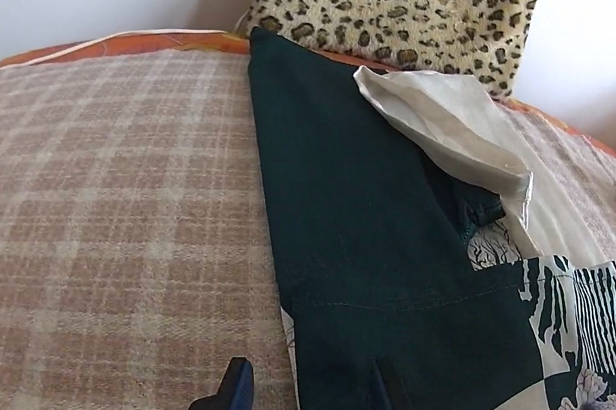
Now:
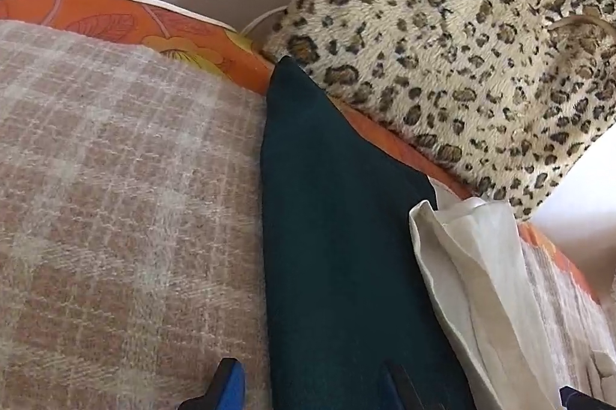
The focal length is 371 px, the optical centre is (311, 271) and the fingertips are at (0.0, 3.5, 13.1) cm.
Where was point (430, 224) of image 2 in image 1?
[375, 81]
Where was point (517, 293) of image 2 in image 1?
[491, 127]
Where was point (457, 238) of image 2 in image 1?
[403, 86]
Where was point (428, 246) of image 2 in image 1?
[384, 99]
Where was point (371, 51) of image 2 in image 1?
[315, 8]
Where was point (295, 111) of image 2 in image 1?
[263, 50]
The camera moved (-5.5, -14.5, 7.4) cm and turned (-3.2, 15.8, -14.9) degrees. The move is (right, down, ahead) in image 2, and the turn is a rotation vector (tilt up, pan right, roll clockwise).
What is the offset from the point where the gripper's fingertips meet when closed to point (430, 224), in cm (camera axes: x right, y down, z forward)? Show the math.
Match in image 1: (375, 81)
Lens distortion: too large to triangulate
Depth by eye ≈ 21.1 cm
Right of the camera ≈ 7.0 cm
Down from the camera ≈ -2.8 cm
Offset = (right, down, depth) - fingertips = (7.0, -2.8, 21.1) - (0.0, 3.5, 13.1) = (7.0, -6.3, 8.0) cm
Between the fingers? no
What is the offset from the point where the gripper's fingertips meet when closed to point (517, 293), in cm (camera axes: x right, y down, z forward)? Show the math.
Match in image 1: (491, 127)
Lens distortion: too large to triangulate
Depth by eye ≈ 26.9 cm
Right of the camera ≈ 16.8 cm
Down from the camera ≈ 1.8 cm
Offset = (right, down, depth) - fingertips = (16.8, 1.8, 26.9) - (0.0, 3.5, 13.1) = (16.8, -1.7, 13.8) cm
Between the fingers? no
